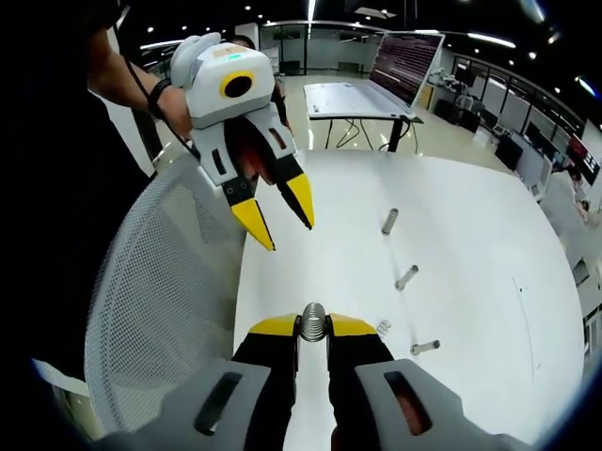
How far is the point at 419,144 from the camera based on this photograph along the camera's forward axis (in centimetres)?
232.1

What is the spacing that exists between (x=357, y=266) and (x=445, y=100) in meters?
5.12

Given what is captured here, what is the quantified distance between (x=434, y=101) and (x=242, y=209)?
204.33 inches

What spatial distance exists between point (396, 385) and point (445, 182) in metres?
0.57

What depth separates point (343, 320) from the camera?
9.9cm

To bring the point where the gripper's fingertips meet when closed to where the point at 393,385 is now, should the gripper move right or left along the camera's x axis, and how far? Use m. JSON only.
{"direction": "right", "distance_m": 0.024}

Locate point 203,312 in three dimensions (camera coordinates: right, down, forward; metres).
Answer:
(-0.165, 0.130, 0.262)

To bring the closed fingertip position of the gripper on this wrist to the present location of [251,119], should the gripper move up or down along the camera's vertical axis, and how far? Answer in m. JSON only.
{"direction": "up", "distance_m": 0.165}

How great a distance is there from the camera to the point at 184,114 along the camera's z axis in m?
0.15

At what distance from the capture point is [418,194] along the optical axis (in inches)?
16.37

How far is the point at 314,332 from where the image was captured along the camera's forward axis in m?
0.10

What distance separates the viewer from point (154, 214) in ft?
0.67

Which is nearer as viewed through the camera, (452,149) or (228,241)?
(228,241)

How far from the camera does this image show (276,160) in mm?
168

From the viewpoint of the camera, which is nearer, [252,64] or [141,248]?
[252,64]

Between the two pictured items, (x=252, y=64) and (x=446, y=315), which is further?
(x=446, y=315)

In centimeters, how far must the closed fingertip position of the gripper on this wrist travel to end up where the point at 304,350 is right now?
13.7

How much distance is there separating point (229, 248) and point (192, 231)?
0.246ft

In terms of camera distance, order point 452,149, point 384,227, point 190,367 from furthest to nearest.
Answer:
point 452,149 → point 384,227 → point 190,367

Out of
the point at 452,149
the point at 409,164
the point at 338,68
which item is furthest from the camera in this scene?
the point at 338,68

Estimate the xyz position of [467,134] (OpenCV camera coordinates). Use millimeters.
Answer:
(3558, -2123, 2990)

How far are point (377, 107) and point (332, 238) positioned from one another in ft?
1.13

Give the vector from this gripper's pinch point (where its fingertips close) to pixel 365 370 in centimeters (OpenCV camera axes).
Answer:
(1.5, -1.4, -7.2)

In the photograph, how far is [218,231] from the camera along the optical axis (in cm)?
30.9

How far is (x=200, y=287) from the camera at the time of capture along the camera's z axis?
268 mm

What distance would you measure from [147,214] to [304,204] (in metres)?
0.20

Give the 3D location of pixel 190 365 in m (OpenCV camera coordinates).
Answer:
(-0.175, 0.202, 0.203)
